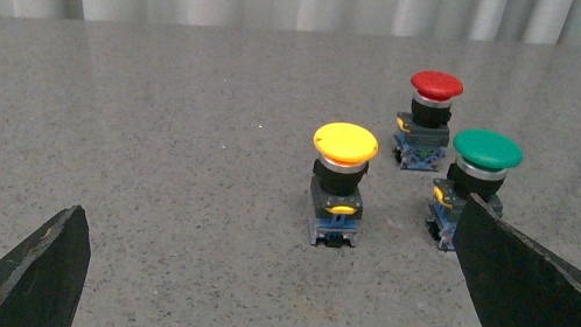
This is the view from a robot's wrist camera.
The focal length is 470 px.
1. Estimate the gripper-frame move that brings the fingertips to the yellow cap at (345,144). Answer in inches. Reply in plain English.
In the end effector's own frame, reaching the yellow cap at (345,144) takes a move of 2.6 inches right, 3.3 inches down and 6.2 inches forward.
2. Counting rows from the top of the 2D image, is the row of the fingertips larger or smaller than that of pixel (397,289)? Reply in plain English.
The row number is smaller for the fingertips.
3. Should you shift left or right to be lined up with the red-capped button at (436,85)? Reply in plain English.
Aligning the TCP with the red-capped button at (436,85) requires a shift to the right.
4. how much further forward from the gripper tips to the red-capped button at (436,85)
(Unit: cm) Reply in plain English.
For the fingertips to be even with the red-capped button at (436,85), the arm must advance 23.9 centimetres.
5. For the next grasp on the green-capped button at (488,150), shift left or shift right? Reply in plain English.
In the photo, the green-capped button at (488,150) is found to the right of the gripper.
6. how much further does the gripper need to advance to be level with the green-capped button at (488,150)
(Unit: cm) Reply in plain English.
The forward offset of the green-capped button at (488,150) from the gripper's fingertips along the tool axis is 15.2 centimetres.
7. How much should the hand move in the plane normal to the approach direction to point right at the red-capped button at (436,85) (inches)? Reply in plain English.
The sideways and vertical offset from the gripper's axis to the red-capped button at (436,85) is 6.0 inches right and 3.3 inches down.
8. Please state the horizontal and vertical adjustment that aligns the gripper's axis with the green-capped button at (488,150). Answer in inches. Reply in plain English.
The alignment correction needed for the green-capped button at (488,150) in the tool frame is 5.9 inches right and 3.3 inches down.
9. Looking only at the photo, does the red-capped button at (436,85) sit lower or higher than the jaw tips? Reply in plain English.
The red-capped button at (436,85) is higher in the photo.
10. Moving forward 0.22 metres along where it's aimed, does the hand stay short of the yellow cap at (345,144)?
Nope
